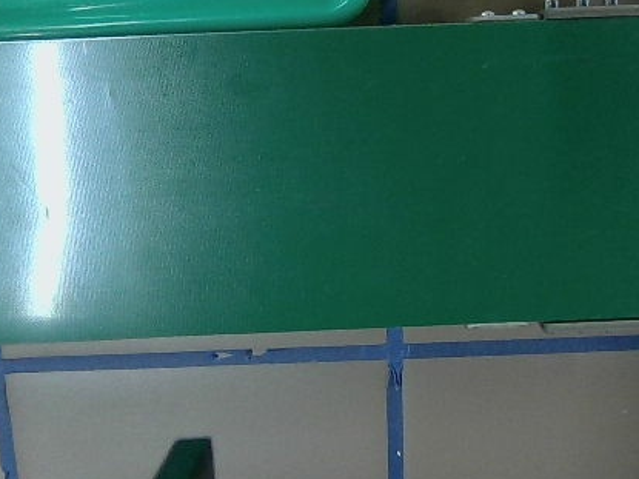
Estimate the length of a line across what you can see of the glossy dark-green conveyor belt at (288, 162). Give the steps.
Physical span ≈ 14.6 cm
Edge pixels: (284, 31), (295, 328)
Apparent span = √((295 - 284)² + (328 - 31)²) = 297 px
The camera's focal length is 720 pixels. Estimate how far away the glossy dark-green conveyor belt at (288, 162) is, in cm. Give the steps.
Depth = focal length × physical span / apparent span = 720 × 14.6 / 297 = 35.4 cm
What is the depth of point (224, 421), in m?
0.447
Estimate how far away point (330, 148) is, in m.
0.346
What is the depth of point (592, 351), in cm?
44.2
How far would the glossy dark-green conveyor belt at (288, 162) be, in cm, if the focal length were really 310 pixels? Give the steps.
Depth = focal length × physical span / apparent span = 310 × 14.6 / 297 = 15.2 cm
